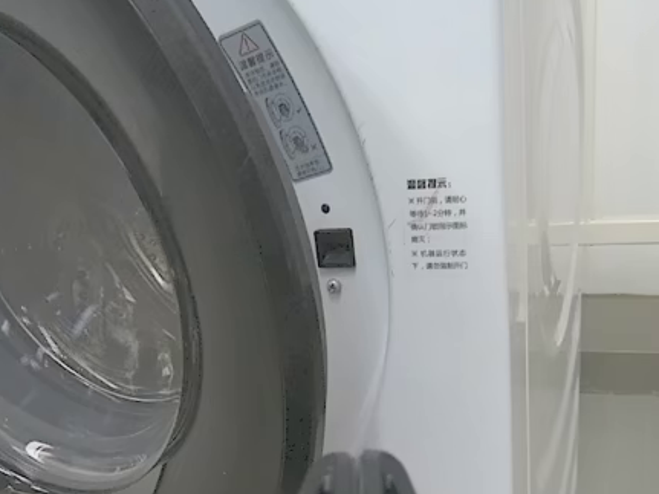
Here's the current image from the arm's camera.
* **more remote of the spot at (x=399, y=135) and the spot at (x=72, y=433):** The spot at (x=72, y=433)
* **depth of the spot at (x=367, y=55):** 38.8 cm
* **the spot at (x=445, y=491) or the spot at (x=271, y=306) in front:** The spot at (x=271, y=306)
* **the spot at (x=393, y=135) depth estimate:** 39.2 cm
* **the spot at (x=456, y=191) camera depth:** 38.9 cm
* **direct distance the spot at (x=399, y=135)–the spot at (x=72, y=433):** 35.1 cm
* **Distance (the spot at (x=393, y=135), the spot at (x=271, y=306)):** 10.7 cm
